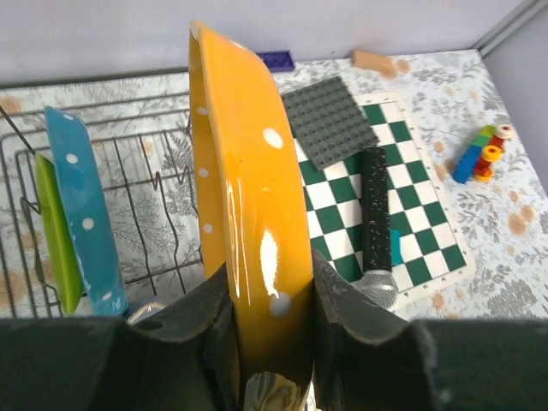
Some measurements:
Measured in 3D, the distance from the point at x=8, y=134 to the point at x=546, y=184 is 88.2 cm.
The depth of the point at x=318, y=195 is 52.9 cm.
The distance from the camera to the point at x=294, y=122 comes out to 54.5 cm.
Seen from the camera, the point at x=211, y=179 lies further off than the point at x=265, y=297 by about 15.0 cm.
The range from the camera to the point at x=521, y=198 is 65.7 cm.
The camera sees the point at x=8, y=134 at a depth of 43.0 cm.
